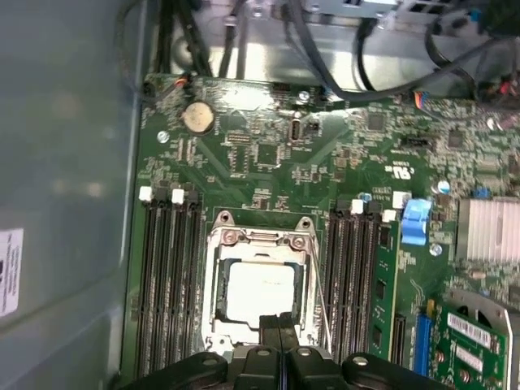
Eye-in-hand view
Where in the image can you see a thin lever rod? It may not be in the frame, in which case answer 'not visible'.

(326, 322)

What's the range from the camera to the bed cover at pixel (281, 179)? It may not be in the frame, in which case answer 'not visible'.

not visible

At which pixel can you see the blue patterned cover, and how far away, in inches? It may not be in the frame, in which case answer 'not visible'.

not visible

Give the pixel coordinates of a finned heatsink. It may not be in the frame, in which case answer 'not visible'.

(487, 230)

